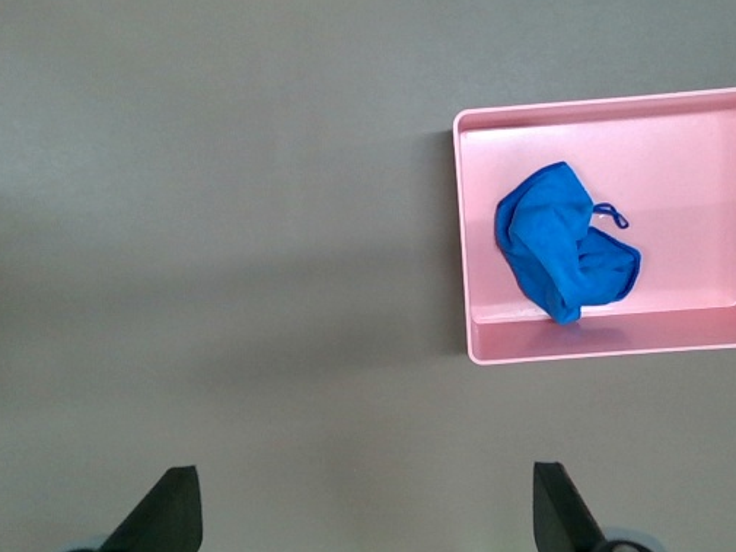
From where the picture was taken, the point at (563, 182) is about 22.5 inches away.
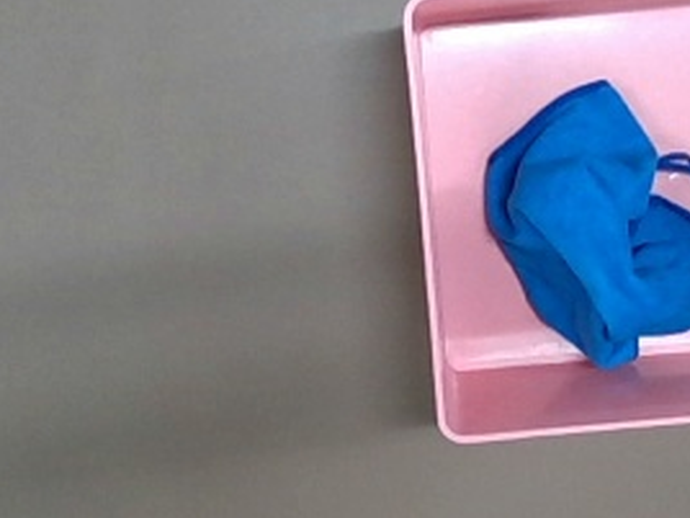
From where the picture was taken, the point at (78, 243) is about 25.0 inches away.
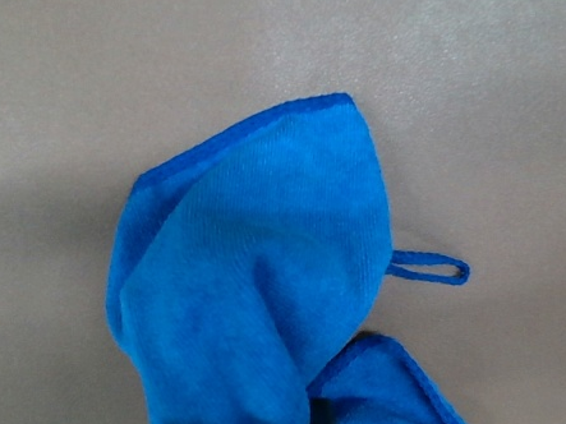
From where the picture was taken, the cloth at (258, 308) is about 5.1 inches away.
